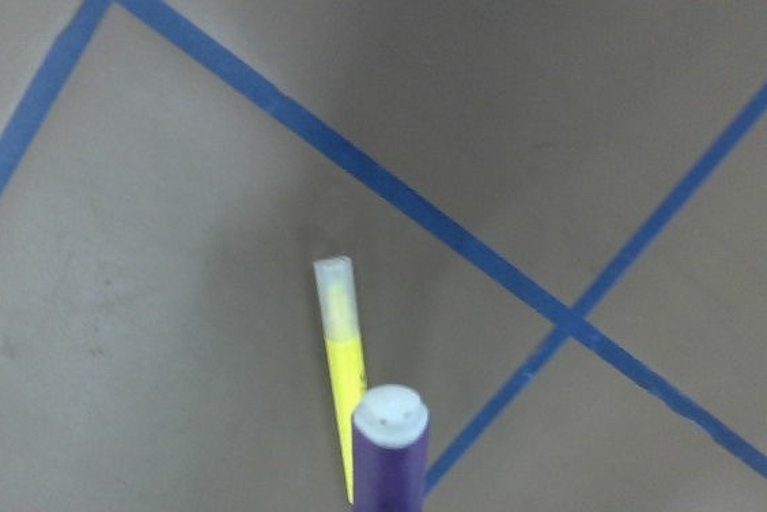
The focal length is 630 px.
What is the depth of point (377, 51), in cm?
24.1
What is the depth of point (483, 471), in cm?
32.8
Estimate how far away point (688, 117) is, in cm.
26.8
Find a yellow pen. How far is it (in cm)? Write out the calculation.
Pixel: (333, 273)
Edge pixels: (331, 381), (365, 376)
Apparent size = √((365 − 331)² + (381 − 376)²) = 34 px
Physical size ≈ 1.5 cm
Depth = focal length × physical size ÷ apparent size = 630 × 1.5 ÷ 34 = 27.8 cm
